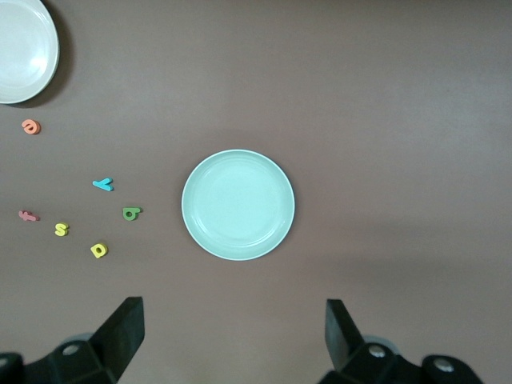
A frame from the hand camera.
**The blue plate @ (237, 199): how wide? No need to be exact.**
196 mm

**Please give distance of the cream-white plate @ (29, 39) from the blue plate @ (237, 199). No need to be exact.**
453 mm

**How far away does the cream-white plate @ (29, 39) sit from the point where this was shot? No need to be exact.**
529 mm

